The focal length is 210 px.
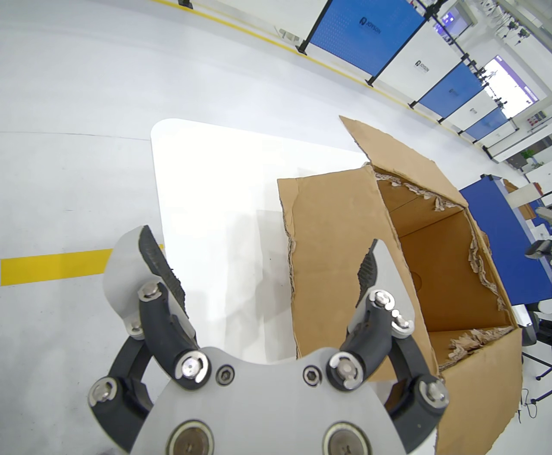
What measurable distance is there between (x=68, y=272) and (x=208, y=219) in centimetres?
78.3

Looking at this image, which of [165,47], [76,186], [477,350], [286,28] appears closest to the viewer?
[477,350]

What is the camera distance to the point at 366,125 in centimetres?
33.5

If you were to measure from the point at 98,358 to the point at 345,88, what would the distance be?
356.2 cm

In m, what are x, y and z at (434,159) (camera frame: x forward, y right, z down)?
(3.297, 2.776, -1.200)

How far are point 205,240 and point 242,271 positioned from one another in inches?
2.62

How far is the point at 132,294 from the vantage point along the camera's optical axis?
7.8 centimetres

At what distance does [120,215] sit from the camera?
0.88 m

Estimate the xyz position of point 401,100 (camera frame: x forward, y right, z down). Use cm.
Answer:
(378.9, 256.5, -252.6)

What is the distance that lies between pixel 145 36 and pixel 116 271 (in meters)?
2.16

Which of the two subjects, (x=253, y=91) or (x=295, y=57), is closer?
(x=253, y=91)

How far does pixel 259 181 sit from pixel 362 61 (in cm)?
380.7

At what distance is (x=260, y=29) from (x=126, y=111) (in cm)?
217.8

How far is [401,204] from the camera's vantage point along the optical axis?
35.4 centimetres

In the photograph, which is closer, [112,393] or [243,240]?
[112,393]

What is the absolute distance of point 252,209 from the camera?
0.34 m

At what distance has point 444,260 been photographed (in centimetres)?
40.7

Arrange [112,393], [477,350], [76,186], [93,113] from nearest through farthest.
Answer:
[112,393], [477,350], [76,186], [93,113]

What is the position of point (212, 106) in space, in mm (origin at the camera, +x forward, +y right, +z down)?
(1419, -386, -876)

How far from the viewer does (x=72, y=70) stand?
1.04 meters

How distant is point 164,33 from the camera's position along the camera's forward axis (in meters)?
1.52

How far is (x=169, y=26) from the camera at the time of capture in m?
1.58

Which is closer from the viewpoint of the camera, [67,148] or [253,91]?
[67,148]
